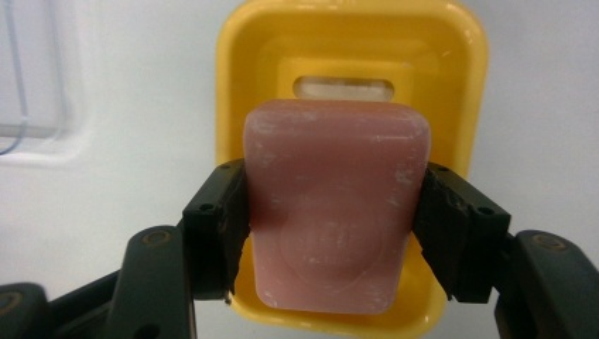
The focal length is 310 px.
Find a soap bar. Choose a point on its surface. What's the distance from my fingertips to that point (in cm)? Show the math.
Where the fingertips would meet: pixel (323, 187), depth ≈ 11.2 cm
Soap bar: pixel (335, 151), depth ≈ 7.6 cm
Forward = object depth − fingertip depth = 7.6 − 11.2 = -3.6 cm
Right of the fingertips ≈ 0.0 cm
Down from the fingertips ≈ -1.1 cm
Total distance = √(forward² + right² + down²) = √((-3.6)² + 0.0² + (-1.1)²) = 3.8 cm
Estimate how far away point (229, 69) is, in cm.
11.1
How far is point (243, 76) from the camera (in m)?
0.12
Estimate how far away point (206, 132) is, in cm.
15.5
